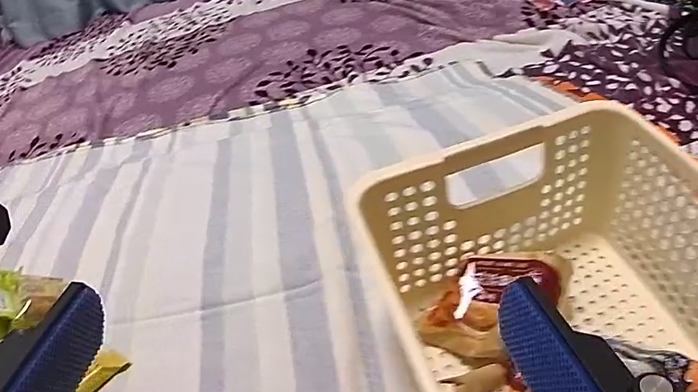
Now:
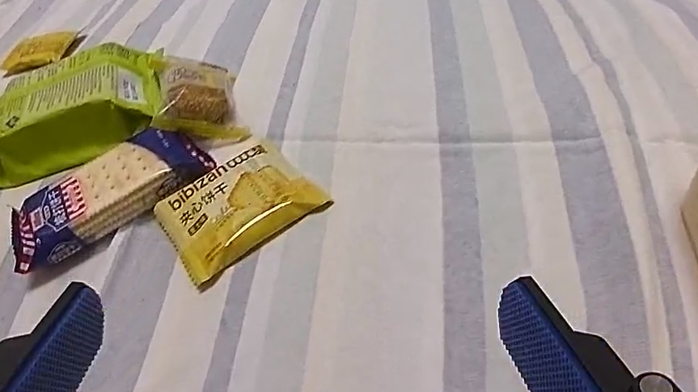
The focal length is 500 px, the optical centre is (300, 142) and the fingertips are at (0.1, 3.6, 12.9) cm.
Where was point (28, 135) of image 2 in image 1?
out of view
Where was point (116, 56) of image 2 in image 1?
out of view
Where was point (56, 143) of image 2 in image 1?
out of view
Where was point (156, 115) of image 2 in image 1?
[14, 320]
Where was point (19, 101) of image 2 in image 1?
out of view
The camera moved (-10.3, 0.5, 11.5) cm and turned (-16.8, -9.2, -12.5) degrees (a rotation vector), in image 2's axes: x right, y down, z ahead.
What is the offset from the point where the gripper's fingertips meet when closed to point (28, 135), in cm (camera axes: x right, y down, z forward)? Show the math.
Same point in image 1: out of view, so can't triangulate
Depth ≈ 27.7 cm
Right of the camera ≈ -16.9 cm
Down from the camera ≈ -0.4 cm
From the fingertips = (right, down, depth) − fingertips = (-16.9, -0.4, 27.7) − (0.1, 3.6, 12.9) = (-17.0, -4.0, 14.8) cm
Would closing now pinch that exact spot? no
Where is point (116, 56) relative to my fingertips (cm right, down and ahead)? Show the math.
Same point in image 1: out of view, so can't triangulate
Depth ≈ 31.1 cm
Right of the camera ≈ -12.1 cm
Down from the camera ≈ -5.7 cm
From the fingertips = (right, down, depth) − fingertips = (-12.1, -5.7, 31.1) − (0.1, 3.6, 12.9) = (-12.2, -9.3, 18.2) cm
Would closing now pinch that exact spot? no
